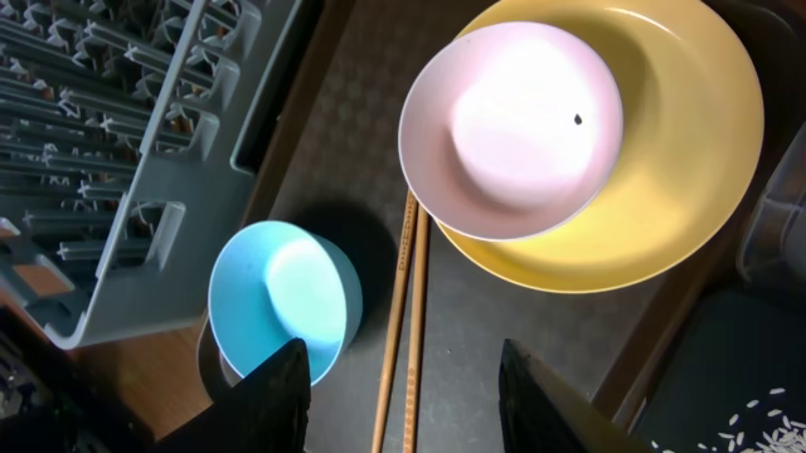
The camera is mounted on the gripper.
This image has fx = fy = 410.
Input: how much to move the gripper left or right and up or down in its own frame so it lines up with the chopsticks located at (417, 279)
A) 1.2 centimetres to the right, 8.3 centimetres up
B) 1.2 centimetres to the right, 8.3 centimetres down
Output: B
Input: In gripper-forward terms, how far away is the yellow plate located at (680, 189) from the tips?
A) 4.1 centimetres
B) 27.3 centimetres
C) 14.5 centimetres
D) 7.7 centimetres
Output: C
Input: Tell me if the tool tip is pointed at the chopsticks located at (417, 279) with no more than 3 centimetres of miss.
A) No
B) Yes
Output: A
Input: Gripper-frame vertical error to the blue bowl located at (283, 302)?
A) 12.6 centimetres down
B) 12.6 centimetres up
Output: A
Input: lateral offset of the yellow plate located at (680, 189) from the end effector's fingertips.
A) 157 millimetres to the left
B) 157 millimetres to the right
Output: B
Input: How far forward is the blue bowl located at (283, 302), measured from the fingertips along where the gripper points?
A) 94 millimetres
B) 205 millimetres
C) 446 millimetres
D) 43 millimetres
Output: B
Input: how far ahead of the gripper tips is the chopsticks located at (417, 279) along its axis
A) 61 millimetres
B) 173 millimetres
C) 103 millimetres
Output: B
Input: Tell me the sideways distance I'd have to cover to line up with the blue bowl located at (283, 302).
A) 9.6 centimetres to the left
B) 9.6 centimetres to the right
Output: A
